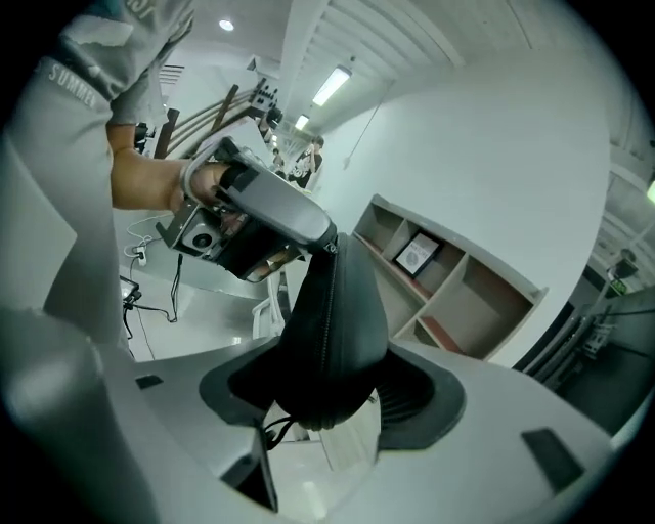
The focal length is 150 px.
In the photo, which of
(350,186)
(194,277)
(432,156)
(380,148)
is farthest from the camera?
(350,186)

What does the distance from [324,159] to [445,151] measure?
2.184 m

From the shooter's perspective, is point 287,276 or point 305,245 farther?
point 287,276

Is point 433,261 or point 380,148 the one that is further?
point 380,148

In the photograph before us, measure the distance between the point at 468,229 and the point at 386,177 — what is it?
69.6cm

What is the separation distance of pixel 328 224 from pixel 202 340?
1.348 metres

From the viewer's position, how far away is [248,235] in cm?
12.1

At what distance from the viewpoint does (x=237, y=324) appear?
113.0 centimetres

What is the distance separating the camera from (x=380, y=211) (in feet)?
2.999

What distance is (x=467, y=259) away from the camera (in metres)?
0.399

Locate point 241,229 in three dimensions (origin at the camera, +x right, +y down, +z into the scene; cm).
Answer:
(-7.6, -2.8, 12.3)

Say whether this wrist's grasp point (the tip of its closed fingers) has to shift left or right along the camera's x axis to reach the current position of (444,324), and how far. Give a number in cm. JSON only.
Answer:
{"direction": "right", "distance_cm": 46.0}

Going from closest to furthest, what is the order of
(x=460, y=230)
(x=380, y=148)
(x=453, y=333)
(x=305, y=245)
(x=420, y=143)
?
(x=305, y=245) < (x=453, y=333) < (x=460, y=230) < (x=420, y=143) < (x=380, y=148)

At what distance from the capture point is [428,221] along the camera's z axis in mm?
649

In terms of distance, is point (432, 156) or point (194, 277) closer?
point (432, 156)

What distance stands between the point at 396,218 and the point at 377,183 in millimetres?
410

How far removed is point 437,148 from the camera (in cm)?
65.2

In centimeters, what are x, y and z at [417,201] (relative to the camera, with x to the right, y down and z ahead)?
(47.7, -32.8, 73.7)

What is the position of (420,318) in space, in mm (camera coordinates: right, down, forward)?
(324, 202, 483)

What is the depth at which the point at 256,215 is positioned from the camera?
0.088 m

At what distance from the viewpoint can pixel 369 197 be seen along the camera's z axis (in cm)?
109.5

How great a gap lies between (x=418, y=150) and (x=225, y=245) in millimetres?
1151

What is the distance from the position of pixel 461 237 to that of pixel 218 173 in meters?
0.746

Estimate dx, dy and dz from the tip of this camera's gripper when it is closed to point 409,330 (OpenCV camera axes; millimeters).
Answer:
(331, 219, 439)

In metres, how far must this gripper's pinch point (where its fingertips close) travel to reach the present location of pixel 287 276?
0.751

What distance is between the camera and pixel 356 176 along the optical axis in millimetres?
1331

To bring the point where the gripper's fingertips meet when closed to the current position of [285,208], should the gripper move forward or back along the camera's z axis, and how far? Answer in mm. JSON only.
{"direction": "back", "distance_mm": 21}
